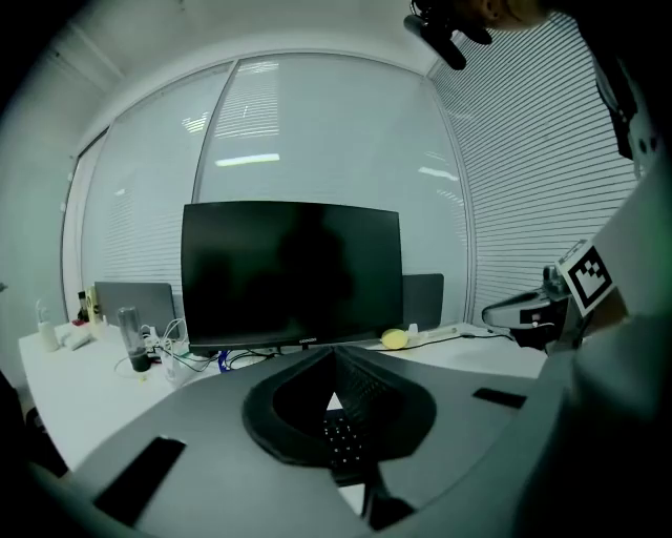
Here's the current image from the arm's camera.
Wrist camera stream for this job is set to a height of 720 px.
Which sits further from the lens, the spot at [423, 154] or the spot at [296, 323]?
Depth comparison of the spot at [296, 323] and the spot at [423, 154]: the farther is the spot at [423, 154].
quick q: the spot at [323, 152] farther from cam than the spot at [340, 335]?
yes
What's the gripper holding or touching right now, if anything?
Nothing that I can see
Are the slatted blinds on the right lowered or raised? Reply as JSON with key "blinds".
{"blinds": "lowered"}
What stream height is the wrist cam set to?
720 px
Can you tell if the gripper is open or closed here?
I can't tell for sure from this view, since the jaws aren't clearly visible.
